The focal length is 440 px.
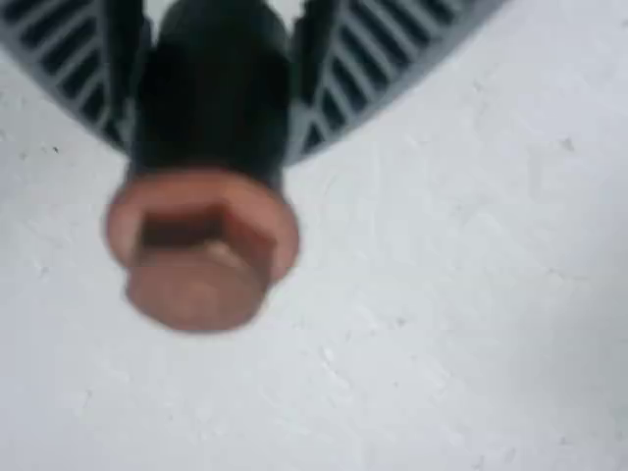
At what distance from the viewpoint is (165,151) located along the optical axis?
0.054m

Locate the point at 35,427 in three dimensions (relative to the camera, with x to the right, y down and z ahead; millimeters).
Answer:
(-128, 85, 195)

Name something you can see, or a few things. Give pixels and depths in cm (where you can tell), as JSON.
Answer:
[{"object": "black sleeve", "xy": [211, 94], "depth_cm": 5.8}, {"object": "copper bolt", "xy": [201, 245]}]

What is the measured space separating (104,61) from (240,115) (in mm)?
19

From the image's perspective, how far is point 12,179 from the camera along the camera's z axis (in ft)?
0.828

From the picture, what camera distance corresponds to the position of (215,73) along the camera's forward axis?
0.060 meters

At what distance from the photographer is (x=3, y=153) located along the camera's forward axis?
25.3 centimetres

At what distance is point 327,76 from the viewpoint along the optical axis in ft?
0.189

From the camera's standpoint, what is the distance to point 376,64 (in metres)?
0.056

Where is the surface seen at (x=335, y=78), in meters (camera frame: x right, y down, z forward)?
(0.001, -0.021, 0.058)

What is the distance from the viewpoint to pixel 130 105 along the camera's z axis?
0.063m

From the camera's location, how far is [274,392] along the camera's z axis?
0.206 metres
